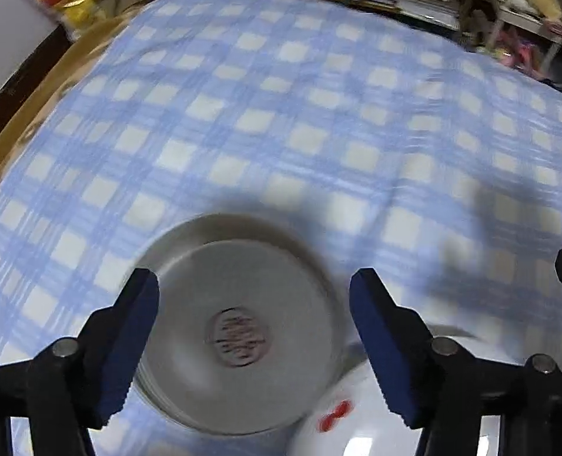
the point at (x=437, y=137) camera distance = 30.8 centimeters
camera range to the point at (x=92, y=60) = 38.6 centimeters
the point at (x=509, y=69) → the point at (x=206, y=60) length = 38.2 centimeters
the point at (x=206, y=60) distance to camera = 34.9 centimeters
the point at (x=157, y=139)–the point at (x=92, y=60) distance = 20.3 centimeters
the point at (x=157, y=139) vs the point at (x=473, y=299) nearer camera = The point at (x=473, y=299)
